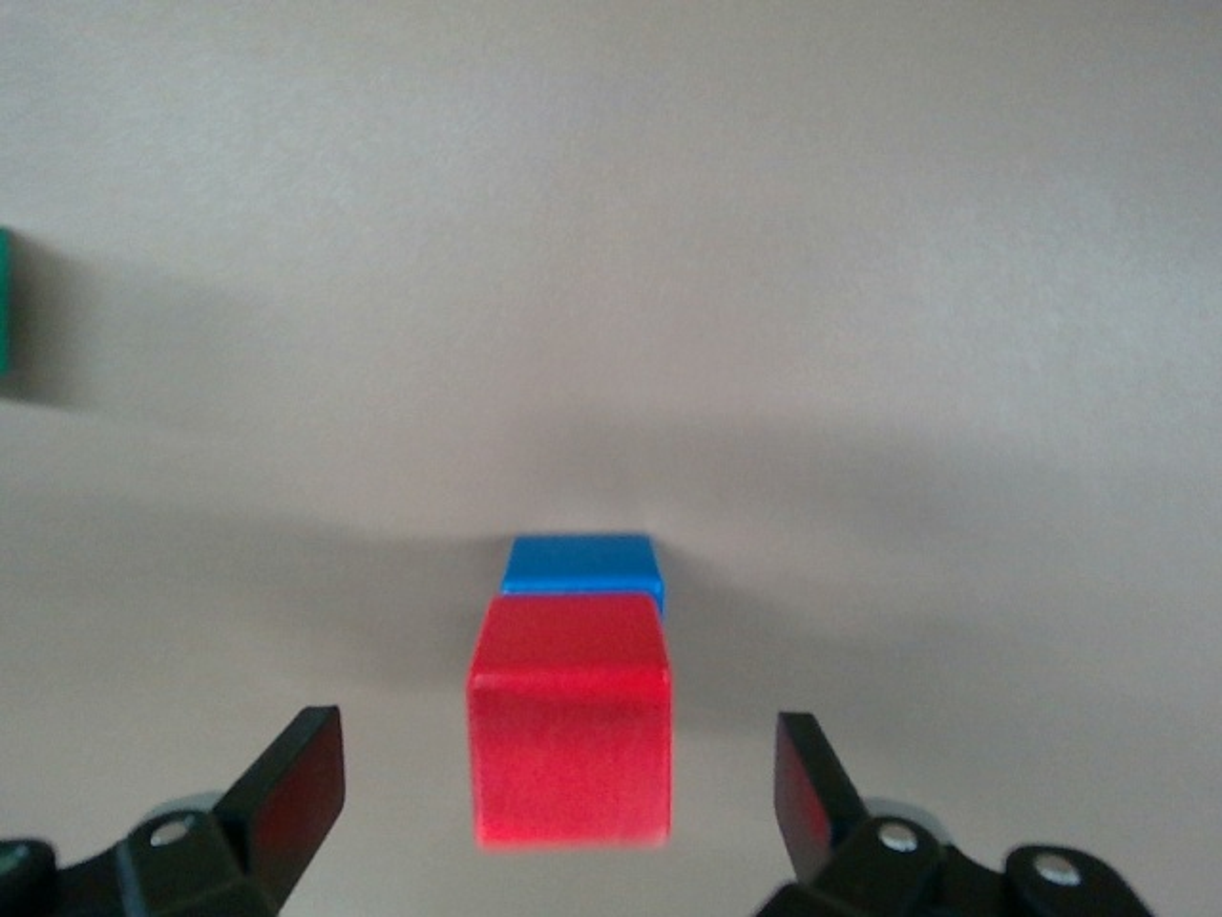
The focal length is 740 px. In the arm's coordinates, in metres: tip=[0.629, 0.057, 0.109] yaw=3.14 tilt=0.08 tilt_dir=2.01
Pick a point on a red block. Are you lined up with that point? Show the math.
Red block: at (569, 669)
Going straight down, the gripper lands at: (568, 693)
Error right in the picture: about 0.001 m
Error up in the picture: about 0.004 m
Picture right, in the arm's axes = (cos(yaw), sin(yaw)) = (cos(3.14), sin(3.14)) = (-1.000, 0.002)
Picture up, in the arm's axes = (-sin(yaw), cos(yaw)) = (-0.002, -1.000)
Move = error right * picture right + error up * picture up = 0.001 * (-1.000, 0.002) + 0.004 * (-0.002, -1.000) = (-0.001, -0.004) m
New position = tip + move = (0.629, 0.057) + (-0.001, -0.004) = (0.628, 0.053) m
Distance to move = sqrt((-0.001)^2 + (-0.004)^2) = 0.004 m
Lined up (within 0.02 m)? 0.004 < 0.02, so yes
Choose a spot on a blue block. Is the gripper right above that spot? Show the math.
Blue block: at (548, 564)
Going straight down, the gripper lands at: (568, 693)
Error right in the picture: about -0.007 m
Error up in the picture: about 0.013 m
Picture right, in the arm's axes = (cos(yaw), sin(yaw)) = (cos(3.14), sin(3.14)) = (-1.000, 0.002)
Picture up, in the arm's axes = (-sin(yaw), cos(yaw)) = (-0.002, -1.000)
Move = error right * picture right + error up * picture up = -0.007 * (-1.000, 0.002) + 0.013 * (-0.002, -1.000) = (0.007, -0.013) m
New position = tip + move = (0.629, 0.057) + (0.007, -0.013) = (0.636, 0.044) m
Distance to move = sqrt(0.007^2 + (-0.013)^2) = 0.015 m
Lined up (within 0.02 m)? 0.015 < 0.02, so yes
